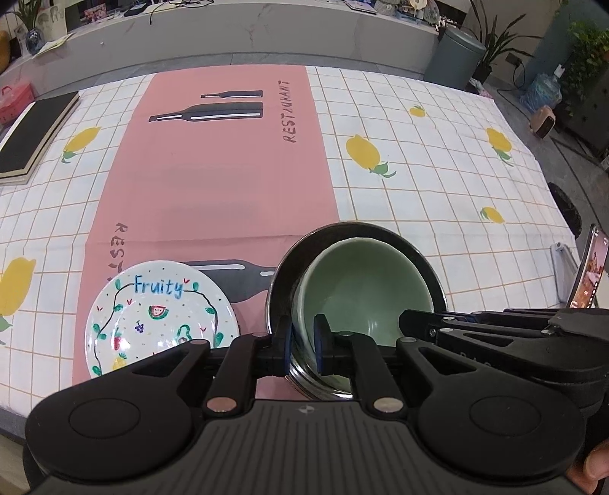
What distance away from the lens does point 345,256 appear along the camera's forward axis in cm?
18.2

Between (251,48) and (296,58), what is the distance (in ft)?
0.82

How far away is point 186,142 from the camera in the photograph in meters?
0.35

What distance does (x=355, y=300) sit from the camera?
195 mm

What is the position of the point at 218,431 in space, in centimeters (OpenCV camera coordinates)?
(-1.8, 3.7, 4.9)

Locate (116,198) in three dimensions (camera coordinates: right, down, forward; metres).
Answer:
(-0.236, -0.070, 0.295)

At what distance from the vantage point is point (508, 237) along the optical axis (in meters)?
0.36

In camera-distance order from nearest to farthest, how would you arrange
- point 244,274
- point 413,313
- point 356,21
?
1. point 413,313
2. point 244,274
3. point 356,21

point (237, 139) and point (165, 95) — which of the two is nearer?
point (237, 139)

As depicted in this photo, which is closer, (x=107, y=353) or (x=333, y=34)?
(x=107, y=353)

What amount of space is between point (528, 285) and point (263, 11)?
60.08 inches

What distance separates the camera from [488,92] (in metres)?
1.55

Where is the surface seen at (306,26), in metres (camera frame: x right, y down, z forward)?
(0.010, -1.176, 1.125)

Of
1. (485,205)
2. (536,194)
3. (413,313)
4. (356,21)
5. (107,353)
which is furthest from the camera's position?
(356,21)

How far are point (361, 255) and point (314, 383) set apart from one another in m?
0.09

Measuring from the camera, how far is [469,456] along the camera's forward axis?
37 millimetres

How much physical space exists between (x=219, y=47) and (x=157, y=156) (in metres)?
1.30

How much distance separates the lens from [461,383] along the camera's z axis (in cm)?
6.2

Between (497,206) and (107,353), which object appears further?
(497,206)

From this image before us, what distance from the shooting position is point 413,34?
1150 millimetres

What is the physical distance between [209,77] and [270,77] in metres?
0.11

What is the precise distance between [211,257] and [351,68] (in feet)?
4.74

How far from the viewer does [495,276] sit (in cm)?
32.3
